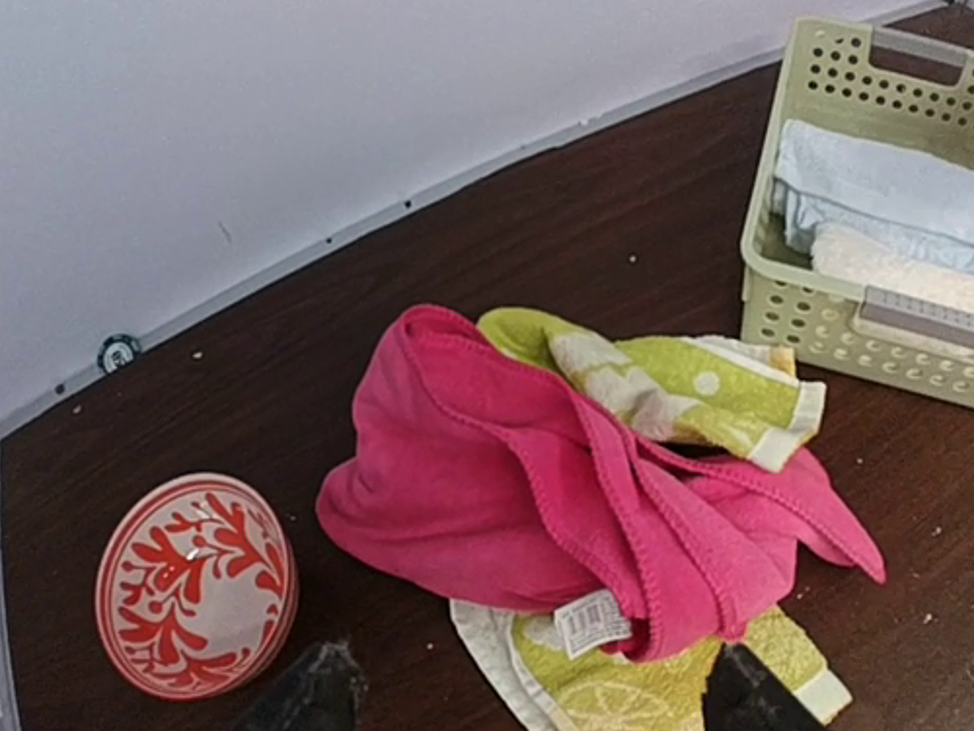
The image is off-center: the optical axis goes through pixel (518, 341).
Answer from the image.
How would the fingertips need to move, in centimeters along the camera axes x right, y down, z forward, to reach the white label? Give x, y, z.
=> 2.9, 6.3, 15.9
